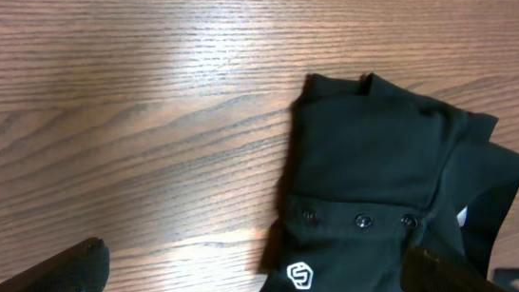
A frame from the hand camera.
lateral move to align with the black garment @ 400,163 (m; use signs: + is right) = 0.118
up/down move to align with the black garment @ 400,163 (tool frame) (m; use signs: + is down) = 0.051
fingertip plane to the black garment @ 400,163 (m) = 0.149
